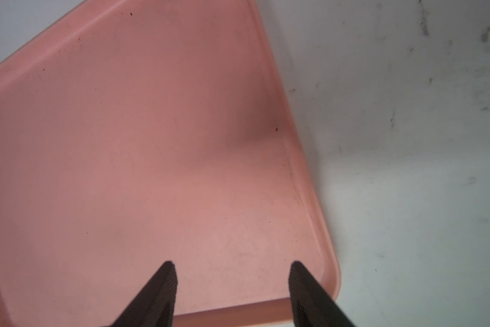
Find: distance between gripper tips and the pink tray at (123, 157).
around 14.0 cm

